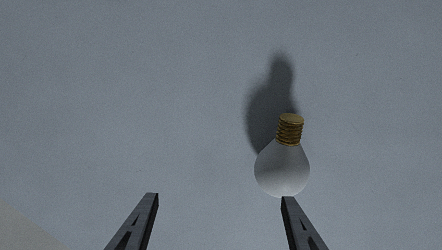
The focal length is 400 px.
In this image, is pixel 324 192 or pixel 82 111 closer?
pixel 82 111

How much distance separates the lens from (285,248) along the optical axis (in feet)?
0.88

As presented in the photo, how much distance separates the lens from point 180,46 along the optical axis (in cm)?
21.2

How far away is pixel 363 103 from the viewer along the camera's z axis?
0.23 m

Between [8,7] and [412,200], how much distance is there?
0.26 m

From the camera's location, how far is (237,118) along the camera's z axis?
0.23m

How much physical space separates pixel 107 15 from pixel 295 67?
0.339 ft

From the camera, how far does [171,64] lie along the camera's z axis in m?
0.22

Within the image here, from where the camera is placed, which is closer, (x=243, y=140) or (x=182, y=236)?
(x=243, y=140)

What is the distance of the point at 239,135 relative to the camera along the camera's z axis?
0.767 feet

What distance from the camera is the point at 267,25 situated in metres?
0.21

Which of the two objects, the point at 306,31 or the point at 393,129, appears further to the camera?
the point at 393,129

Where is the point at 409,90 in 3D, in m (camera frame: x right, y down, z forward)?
(0.107, -0.019, 0.225)

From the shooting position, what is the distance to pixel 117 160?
238 mm

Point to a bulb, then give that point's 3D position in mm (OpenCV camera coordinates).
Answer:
[283, 159], at (33, 19, 211)

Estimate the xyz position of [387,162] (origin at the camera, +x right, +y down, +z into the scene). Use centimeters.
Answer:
(10.2, 2.3, 24.3)

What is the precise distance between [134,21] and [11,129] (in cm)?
9.6

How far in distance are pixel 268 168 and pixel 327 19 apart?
0.09 m
